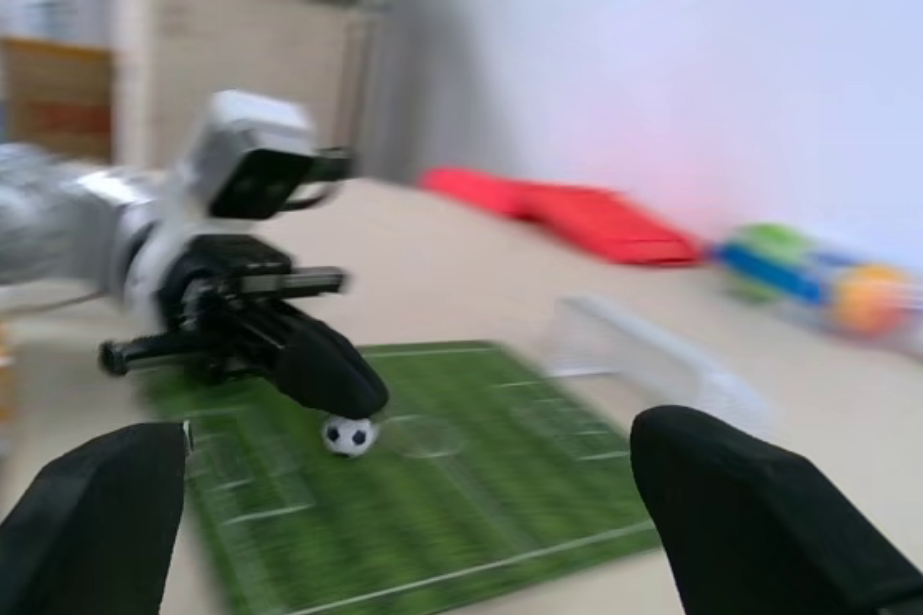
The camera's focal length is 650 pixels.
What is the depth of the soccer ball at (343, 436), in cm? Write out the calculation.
Real span ≈ 2.2 cm
Endpoints: (323, 434), (374, 440)
Span in pixels = √((374 - 323)² + (440 - 434)²) = 51 px
Distance from the camera = focal length × real span / span in pixels = 650 × 2.2 / 51 = 28.0 cm
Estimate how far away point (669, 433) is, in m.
0.087
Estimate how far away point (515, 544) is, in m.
0.245
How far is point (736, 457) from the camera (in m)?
0.076
